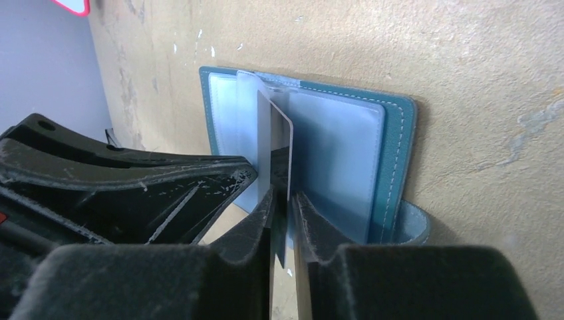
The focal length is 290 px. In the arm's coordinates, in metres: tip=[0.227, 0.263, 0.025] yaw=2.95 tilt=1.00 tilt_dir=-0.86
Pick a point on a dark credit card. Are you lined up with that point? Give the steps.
Dark credit card: at (284, 143)
Spot straight below the gripper: (284, 194)
Gap right in the image ≈ -0.003 m
Gap up in the image ≈ 0.026 m
Image right, in the arm's axes = (cos(yaw), sin(yaw)) = (cos(2.95), sin(2.95)) = (-0.982, 0.190)
Image up, in the arm's axes = (-sin(yaw), cos(yaw)) = (-0.190, -0.982)
Move = gap right × image right + gap up × image up = -0.003 × (-0.982, 0.190) + 0.026 × (-0.190, -0.982) = (-0.002, -0.026) m
New position = tip + move = (0.227, 0.263) + (-0.002, -0.026) = (0.225, 0.237) m
Length of the move = √((-0.002)² + (-0.026)²) = 0.026 m
Lined up (within 0.02 m)? 0.026 ≥ 0.02, so no
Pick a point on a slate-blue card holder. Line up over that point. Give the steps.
Slate-blue card holder: at (397, 153)
Spot straight below the gripper: (284, 194)
Gap right in the image ≈ 0.052 m
Gap up in the image ≈ 0.032 m
Image right, in the arm's axes = (cos(yaw), sin(yaw)) = (cos(2.95), sin(2.95)) = (-0.982, 0.190)
Image up, in the arm's axes = (-sin(yaw), cos(yaw)) = (-0.190, -0.982)
Move = gap right × image right + gap up × image up = 0.052 × (-0.982, 0.190) + 0.032 × (-0.190, -0.982) = (-0.057, -0.022) m
New position = tip + move = (0.227, 0.263) + (-0.057, -0.022) = (0.170, 0.241) m
Length of the move = √((-0.057)² + (-0.022)²) = 0.061 m
Lined up to begin with (within 0.02 m)? 0.061 ≥ 0.02, so no
